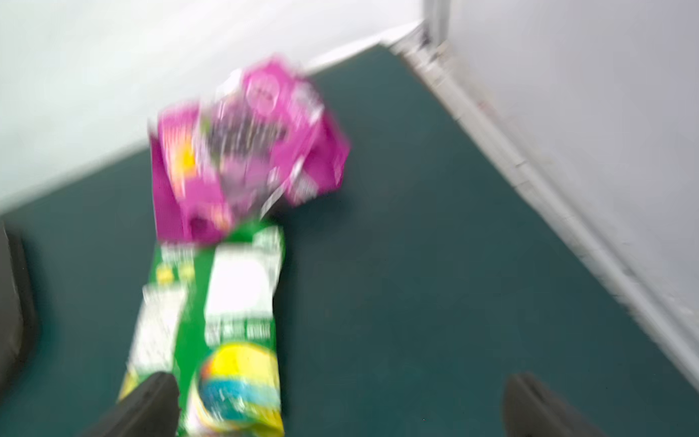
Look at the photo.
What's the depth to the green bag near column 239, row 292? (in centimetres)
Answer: 25.7 cm
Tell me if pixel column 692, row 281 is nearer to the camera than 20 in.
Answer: Yes
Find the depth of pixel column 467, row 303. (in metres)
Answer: 0.268 m
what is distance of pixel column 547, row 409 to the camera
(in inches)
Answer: 3.2 in
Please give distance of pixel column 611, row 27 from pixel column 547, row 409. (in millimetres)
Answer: 288 mm
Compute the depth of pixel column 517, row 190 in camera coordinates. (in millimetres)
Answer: 312 mm
